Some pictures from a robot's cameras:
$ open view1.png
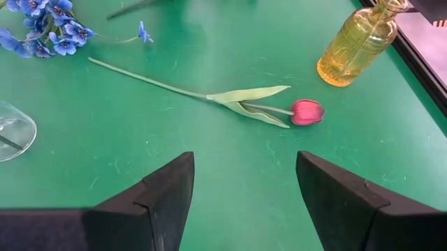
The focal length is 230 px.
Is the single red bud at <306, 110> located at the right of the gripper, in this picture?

yes

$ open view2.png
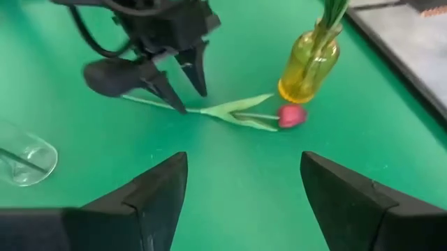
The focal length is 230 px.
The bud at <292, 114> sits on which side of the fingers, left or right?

right

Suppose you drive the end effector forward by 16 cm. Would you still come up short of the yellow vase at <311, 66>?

yes

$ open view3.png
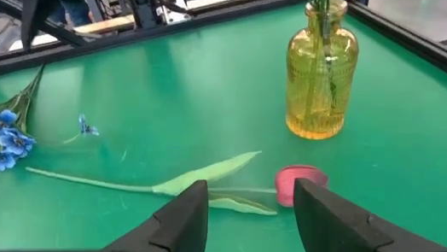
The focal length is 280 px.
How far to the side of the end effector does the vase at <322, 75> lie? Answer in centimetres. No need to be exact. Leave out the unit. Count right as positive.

8

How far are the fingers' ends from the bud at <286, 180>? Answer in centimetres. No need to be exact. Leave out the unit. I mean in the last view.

13

